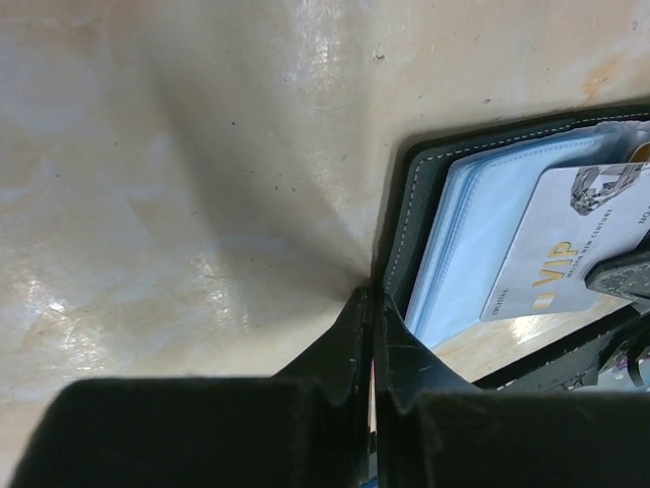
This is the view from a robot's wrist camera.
<question>Figure out whether the spot at pixel (151, 266) or the spot at pixel (512, 225) is nearer the camera.
Options: the spot at pixel (151, 266) | the spot at pixel (512, 225)</question>
<answer>the spot at pixel (151, 266)</answer>
<question>please estimate depth for the spot at pixel (265, 227)
Options: 42 centimetres | 83 centimetres | 22 centimetres | 11 centimetres</question>
<answer>11 centimetres</answer>
<question>Estimate how far from the lens the spot at pixel (443, 86) is.
Options: 19 centimetres | 10 centimetres | 5 centimetres | 3 centimetres</question>
<answer>10 centimetres</answer>
